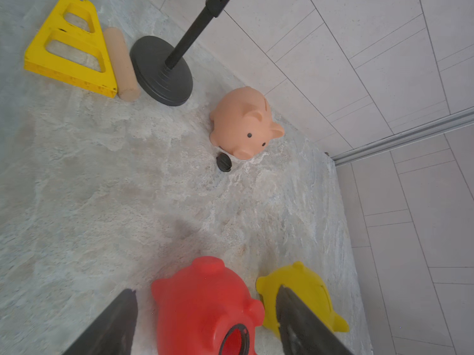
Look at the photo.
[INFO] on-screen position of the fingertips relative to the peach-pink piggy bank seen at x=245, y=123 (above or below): below
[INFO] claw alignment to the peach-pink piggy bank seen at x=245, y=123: right: 5.9cm; up: 0.5cm
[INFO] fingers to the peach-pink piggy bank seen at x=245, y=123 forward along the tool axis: 26.9cm
